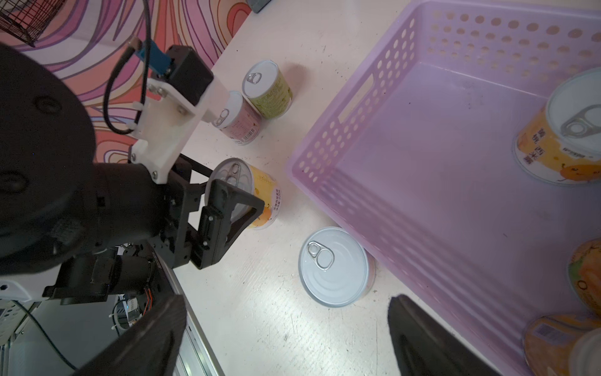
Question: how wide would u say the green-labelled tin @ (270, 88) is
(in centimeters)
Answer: About 7.5 centimeters.

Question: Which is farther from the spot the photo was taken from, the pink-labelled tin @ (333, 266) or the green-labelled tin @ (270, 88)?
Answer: The green-labelled tin.

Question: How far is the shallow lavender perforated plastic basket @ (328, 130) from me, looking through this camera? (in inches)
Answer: About 10.6 inches.

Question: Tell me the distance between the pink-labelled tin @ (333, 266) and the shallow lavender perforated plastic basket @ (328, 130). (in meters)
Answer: About 0.153 meters.

